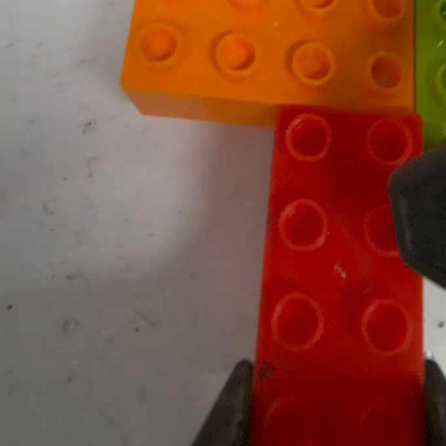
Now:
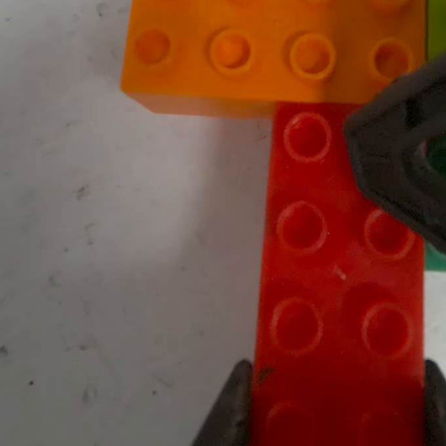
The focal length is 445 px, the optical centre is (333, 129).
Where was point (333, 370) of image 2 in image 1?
moved
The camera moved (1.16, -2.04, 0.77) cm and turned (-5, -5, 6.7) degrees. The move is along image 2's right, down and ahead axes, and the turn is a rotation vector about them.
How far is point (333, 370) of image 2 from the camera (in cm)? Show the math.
Same point in image 1: it moved, so can't triangulate
Depth ≈ 8.2 cm
